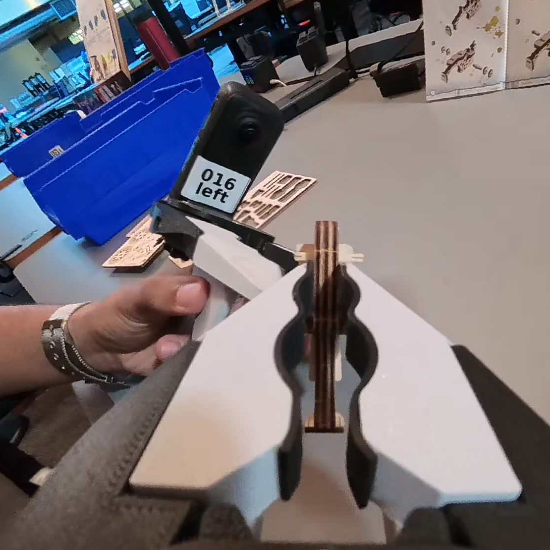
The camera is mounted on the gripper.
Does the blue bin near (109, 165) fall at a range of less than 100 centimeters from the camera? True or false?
true

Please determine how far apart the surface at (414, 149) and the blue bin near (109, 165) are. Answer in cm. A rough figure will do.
42 centimeters

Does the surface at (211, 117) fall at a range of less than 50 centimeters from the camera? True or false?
true

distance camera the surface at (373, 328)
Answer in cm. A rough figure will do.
10 centimeters

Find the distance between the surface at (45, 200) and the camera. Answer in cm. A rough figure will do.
58 centimeters

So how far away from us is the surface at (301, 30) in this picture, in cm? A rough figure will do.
246 centimeters

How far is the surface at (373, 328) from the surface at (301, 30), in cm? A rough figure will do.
277 centimeters

